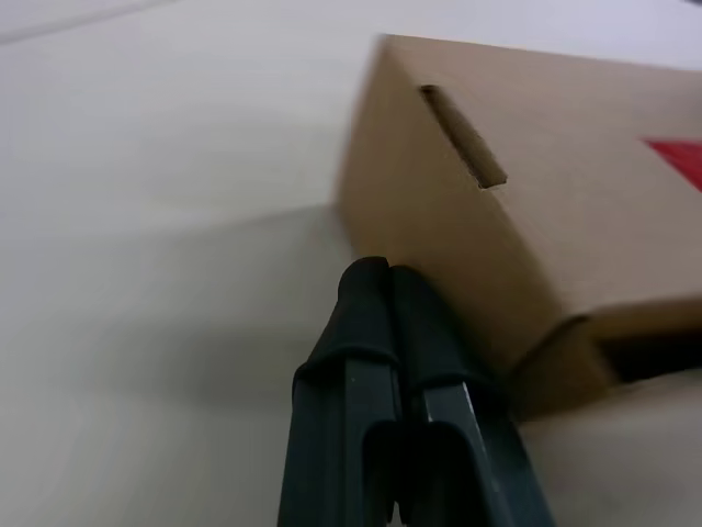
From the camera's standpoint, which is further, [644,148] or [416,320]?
[644,148]

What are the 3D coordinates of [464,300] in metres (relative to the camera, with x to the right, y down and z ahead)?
(0.020, 0.006, 0.074)

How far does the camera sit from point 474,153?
7.7cm

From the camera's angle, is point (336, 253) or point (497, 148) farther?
point (336, 253)

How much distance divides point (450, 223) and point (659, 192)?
0.04 meters

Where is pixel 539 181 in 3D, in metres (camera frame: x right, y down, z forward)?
(0.032, -0.014, 0.073)

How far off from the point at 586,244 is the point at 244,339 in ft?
0.23

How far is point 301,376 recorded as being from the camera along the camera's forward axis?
64mm

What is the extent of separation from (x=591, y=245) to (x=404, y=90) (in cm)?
4.7

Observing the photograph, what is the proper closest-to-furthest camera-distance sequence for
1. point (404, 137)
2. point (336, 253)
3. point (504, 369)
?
point (504, 369)
point (404, 137)
point (336, 253)

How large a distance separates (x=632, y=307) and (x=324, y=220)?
3.37 inches

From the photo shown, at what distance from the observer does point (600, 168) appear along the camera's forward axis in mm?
83

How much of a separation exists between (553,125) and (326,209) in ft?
0.22

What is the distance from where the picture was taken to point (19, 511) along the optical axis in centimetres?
7.3

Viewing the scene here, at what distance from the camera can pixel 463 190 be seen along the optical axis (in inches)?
2.90

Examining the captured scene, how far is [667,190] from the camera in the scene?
84 mm

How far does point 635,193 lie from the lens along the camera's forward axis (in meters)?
0.08

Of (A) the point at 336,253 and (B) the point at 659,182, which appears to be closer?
(B) the point at 659,182

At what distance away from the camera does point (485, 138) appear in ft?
0.26

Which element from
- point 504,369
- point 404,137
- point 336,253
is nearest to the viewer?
point 504,369

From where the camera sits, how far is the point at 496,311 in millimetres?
68

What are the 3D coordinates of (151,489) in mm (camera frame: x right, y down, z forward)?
(-36, 41, 77)

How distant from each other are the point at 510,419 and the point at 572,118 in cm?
7.0
